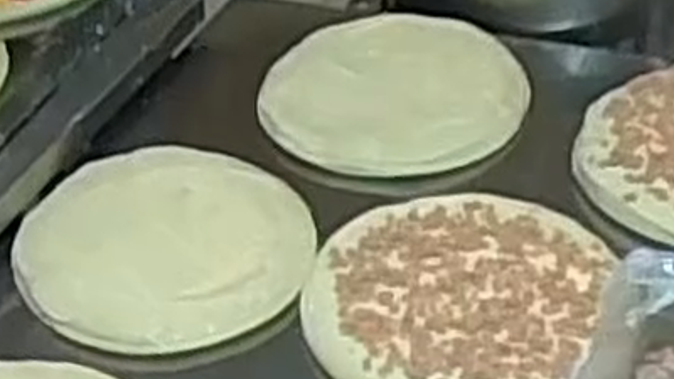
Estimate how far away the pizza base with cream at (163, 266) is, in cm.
86.9
